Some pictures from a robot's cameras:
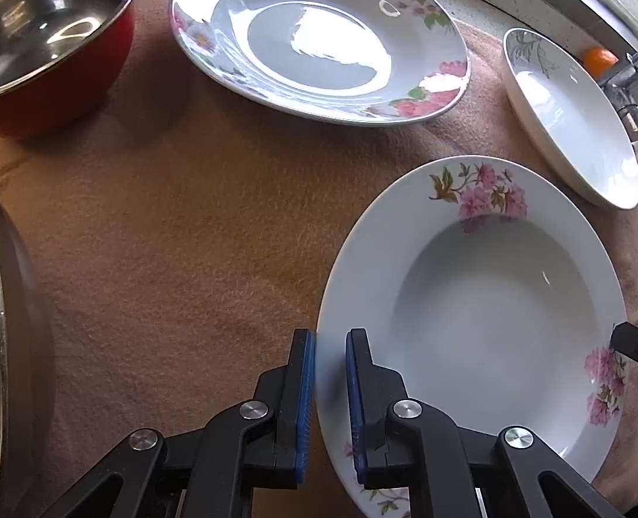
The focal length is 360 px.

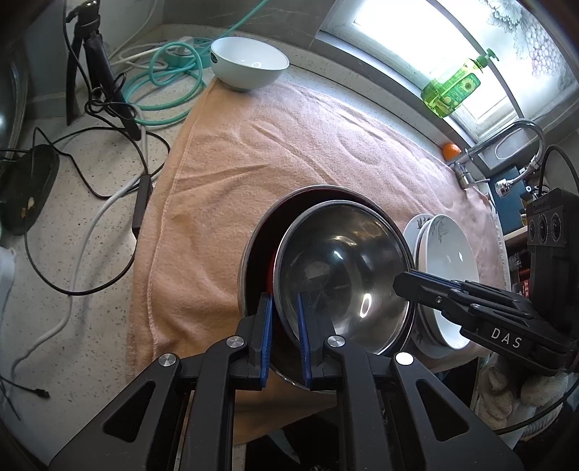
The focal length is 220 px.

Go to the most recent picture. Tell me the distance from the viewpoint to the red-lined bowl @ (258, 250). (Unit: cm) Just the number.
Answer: 12.3
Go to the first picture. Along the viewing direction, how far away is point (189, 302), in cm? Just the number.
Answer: 14.2
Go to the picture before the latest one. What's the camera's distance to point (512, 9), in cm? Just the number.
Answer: 34.1
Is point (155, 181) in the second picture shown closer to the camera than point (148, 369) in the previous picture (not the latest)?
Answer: no
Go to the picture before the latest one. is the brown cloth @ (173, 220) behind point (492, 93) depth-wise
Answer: no
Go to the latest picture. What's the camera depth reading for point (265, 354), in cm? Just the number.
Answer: 7.4
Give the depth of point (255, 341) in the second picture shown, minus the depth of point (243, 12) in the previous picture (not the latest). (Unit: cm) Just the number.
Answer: -10.2
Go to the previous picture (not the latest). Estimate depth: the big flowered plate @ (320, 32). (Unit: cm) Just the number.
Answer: 19.7
